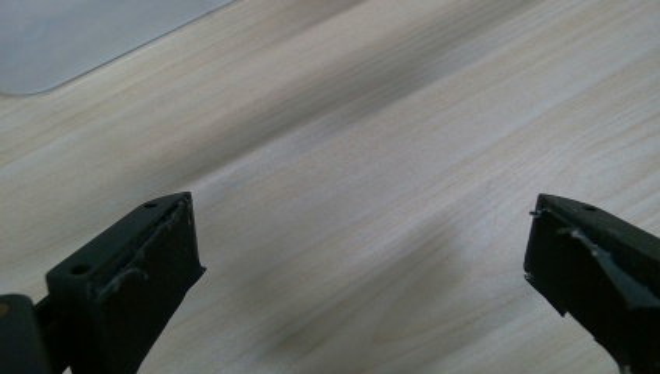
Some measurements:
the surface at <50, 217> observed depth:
4.9 in
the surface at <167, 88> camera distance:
5.3 in
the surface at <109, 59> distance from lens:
5.3 in
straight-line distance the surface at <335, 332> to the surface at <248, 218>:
2.0 in
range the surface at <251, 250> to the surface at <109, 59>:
3.8 in
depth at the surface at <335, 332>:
4.6 in
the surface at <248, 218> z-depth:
4.9 in
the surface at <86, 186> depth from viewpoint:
5.0 in
